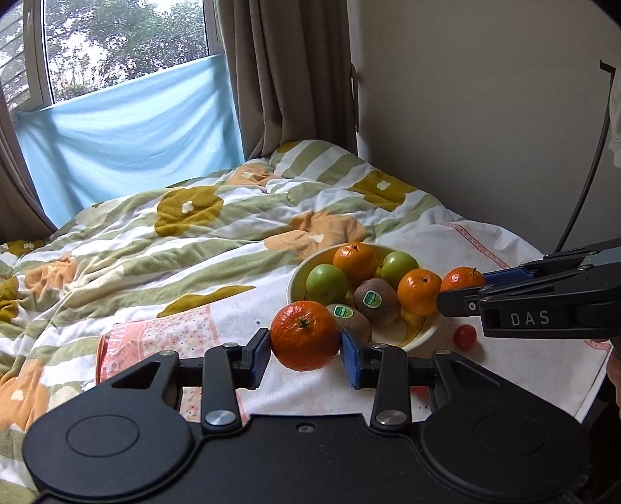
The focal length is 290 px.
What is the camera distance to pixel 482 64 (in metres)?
0.648

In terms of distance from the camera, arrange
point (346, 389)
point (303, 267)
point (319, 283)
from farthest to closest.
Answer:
point (303, 267), point (319, 283), point (346, 389)

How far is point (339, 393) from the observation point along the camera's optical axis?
28.7cm

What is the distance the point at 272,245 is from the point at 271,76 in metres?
0.813

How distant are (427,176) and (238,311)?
3.537ft

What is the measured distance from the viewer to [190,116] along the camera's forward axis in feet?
4.053

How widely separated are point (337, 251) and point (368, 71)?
1230 mm

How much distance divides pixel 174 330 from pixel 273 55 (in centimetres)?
115.8

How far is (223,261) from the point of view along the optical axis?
0.739m

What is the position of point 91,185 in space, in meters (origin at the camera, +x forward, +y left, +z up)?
(1.150, 1.106, 0.431)

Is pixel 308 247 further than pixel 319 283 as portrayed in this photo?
Yes

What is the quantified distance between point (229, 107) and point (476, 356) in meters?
1.474

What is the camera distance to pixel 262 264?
0.722 meters

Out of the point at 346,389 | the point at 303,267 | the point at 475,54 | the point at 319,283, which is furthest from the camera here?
the point at 475,54

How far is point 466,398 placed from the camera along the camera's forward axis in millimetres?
64

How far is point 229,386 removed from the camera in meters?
0.077

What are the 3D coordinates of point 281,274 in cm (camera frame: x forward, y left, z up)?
(70.5, 5.9, -1.3)

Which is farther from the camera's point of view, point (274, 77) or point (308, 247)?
point (274, 77)

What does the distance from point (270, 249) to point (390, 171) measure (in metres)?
0.895

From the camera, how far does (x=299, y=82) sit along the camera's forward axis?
111.9 cm

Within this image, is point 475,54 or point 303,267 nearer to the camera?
point 303,267

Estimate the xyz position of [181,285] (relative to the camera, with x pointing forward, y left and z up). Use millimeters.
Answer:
(707, 325, -43)

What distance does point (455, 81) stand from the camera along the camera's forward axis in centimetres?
78.8
